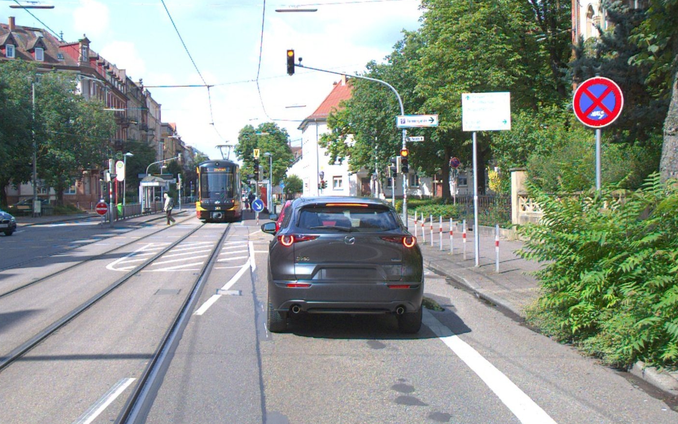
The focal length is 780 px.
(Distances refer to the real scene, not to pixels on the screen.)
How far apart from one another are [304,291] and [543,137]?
16195 mm

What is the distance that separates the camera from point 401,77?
45264mm

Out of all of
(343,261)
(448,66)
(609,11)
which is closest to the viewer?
(343,261)

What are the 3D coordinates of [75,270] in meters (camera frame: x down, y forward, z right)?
(1.19, 16.82, -5.70)

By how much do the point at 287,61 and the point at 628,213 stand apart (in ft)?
68.2

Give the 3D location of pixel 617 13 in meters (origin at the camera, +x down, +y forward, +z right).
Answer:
(-3.21, 13.44, 4.72)

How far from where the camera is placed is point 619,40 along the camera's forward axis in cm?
1286

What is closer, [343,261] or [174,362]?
[174,362]

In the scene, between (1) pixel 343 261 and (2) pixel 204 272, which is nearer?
(1) pixel 343 261

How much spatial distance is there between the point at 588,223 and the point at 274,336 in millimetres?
3532

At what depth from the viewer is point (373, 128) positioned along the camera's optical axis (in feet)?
158

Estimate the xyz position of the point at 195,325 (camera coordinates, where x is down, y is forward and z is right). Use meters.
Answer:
(1.29, 9.36, -1.72)

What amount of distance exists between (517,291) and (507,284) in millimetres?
849

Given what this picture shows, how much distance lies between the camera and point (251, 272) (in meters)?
16.0

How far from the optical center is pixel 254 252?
21559 millimetres

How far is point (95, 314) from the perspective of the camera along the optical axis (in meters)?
10.2

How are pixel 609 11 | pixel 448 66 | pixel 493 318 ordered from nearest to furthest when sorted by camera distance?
pixel 493 318 < pixel 609 11 < pixel 448 66

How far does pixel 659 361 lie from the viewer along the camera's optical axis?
7276 millimetres

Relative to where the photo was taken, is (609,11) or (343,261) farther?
(609,11)

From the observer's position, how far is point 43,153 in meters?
69.3

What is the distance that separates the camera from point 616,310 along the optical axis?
8.29 metres

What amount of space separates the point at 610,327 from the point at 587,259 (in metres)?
0.78

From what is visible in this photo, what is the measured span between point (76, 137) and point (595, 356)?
6694 cm
